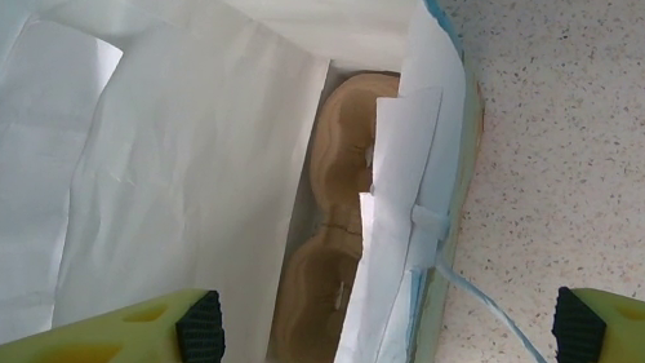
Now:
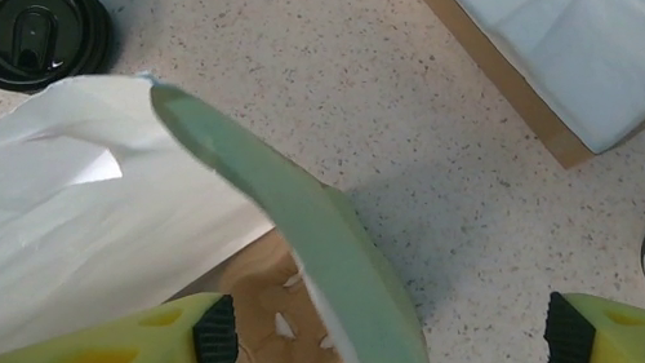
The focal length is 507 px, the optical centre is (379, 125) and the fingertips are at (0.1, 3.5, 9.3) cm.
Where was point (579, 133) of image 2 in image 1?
out of view
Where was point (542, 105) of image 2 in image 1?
out of view
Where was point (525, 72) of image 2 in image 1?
out of view
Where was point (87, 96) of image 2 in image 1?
out of view
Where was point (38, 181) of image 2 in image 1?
[74, 86]
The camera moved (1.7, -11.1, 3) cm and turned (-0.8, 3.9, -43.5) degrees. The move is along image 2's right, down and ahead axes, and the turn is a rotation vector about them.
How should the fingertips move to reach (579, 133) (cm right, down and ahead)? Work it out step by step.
In image 1: out of view, so can't triangulate
Estimated depth ~ 31.6 cm
Right of the camera = (x - centre x) * depth / focal length = (579 - 379) * 31.6 / 507 = 12.5 cm
Down from the camera = (y - centre y) * depth / focal length = (133 - 125) * 31.6 / 507 = 0.5 cm
Offset = (right, down, depth) - fingertips = (12.5, 0.5, 31.6) - (0.1, 3.5, 9.3) = (12.4, -3.0, 22.3) cm
Is that point where the fingertips would close? no
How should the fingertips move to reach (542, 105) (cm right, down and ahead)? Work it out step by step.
In image 1: out of view, so can't triangulate
Estimated depth ~ 32.6 cm
Right of the camera = (x - centre x) * depth / focal length = (542 - 379) * 32.6 / 507 = 10.5 cm
Down from the camera = (y - centre y) * depth / focal length = (105 - 125) * 32.6 / 507 = -1.3 cm
Offset = (right, down, depth) - fingertips = (10.5, -1.3, 32.6) - (0.1, 3.5, 9.3) = (10.4, -4.8, 23.3) cm
Is that point where the fingertips would close? no
